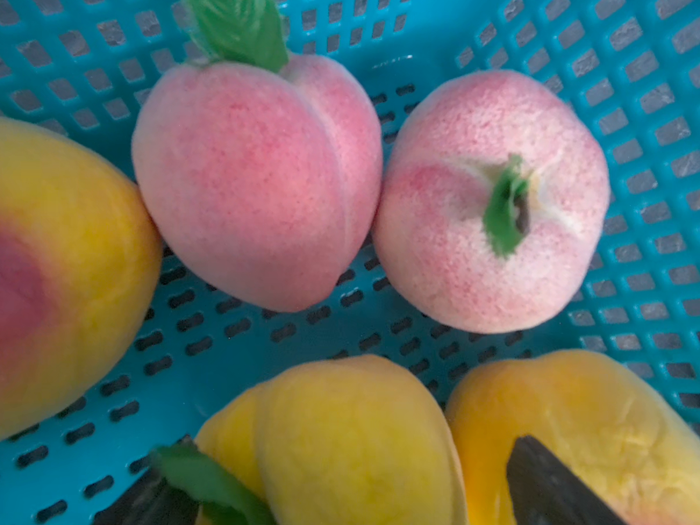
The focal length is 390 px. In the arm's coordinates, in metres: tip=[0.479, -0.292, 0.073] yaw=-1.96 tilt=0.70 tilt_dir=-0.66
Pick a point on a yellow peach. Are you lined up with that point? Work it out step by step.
Yellow peach: pixel (329, 472)
Where the gripper would land if lowered vertically: (353, 455)
Error right in the image ≈ -0.007 m
Error up in the image ≈ 0.000 m
Image right, in the arm's axes = (cos(yaw), sin(yaw)) = (cos(-1.96), sin(-1.96)) = (-0.379, -0.925)
Image up, in the arm's axes = (-sin(yaw), cos(yaw)) = (0.925, -0.379)
Move = error right × image right + error up × image up = -0.007 × (-0.379, -0.925) + 0.000 × (0.925, -0.379) = (0.003, 0.006) m
Goal = tip + move = (0.479, -0.292) + (0.003, 0.006) = (0.482, -0.286) m
Length of the move = √(0.003² + 0.006²) = 0.007 m
Lined up (within 0.02 m)? 0.007 < 0.02, so yes
